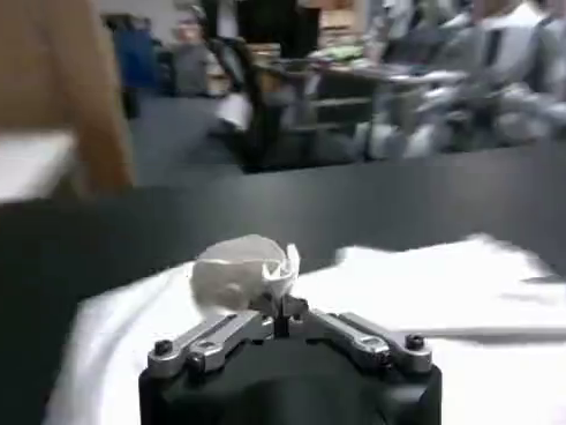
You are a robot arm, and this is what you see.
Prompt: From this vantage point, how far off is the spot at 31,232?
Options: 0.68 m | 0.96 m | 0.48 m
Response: 0.48 m

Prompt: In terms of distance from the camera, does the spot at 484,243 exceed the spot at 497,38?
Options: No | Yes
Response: No

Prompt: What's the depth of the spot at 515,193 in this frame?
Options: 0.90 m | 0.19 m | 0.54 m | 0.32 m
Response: 0.54 m

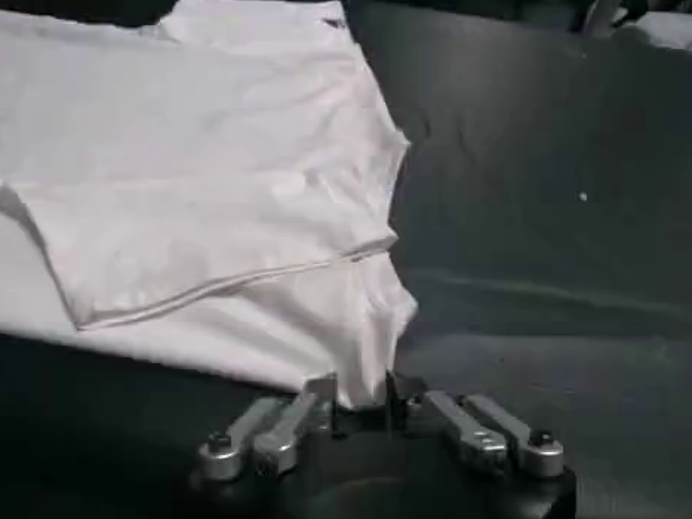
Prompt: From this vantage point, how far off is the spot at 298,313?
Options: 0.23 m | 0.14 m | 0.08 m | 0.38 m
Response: 0.23 m

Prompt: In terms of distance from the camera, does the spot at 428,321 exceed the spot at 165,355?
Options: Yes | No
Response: Yes

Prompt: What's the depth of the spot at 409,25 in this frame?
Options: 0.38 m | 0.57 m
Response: 0.57 m

